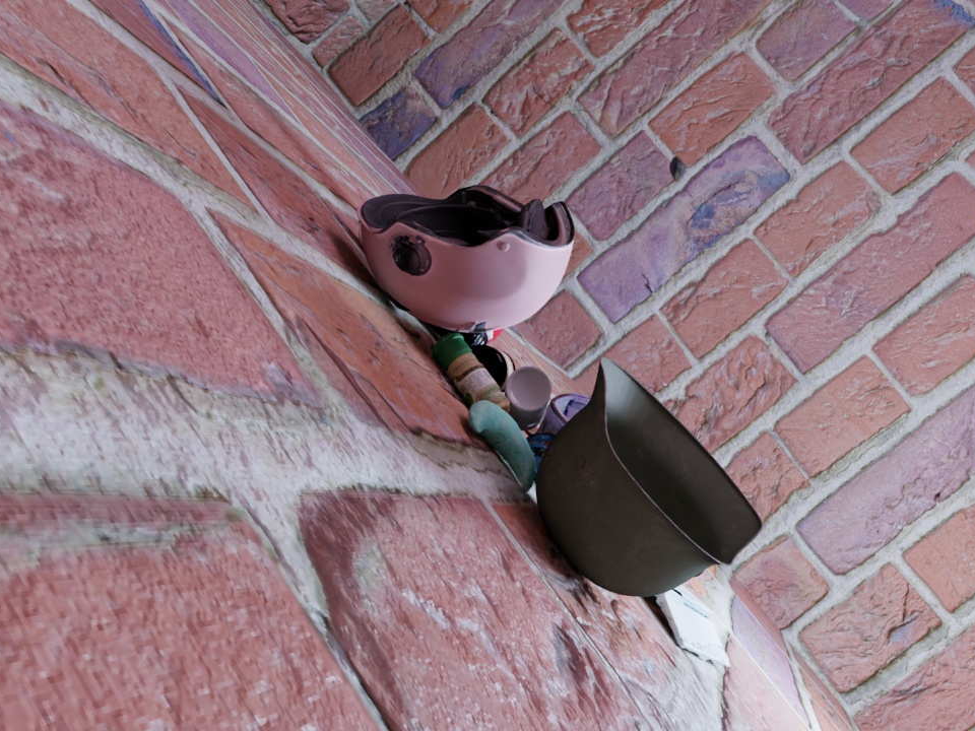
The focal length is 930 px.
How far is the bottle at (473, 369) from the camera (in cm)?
104.9
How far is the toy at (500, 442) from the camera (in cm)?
96.5
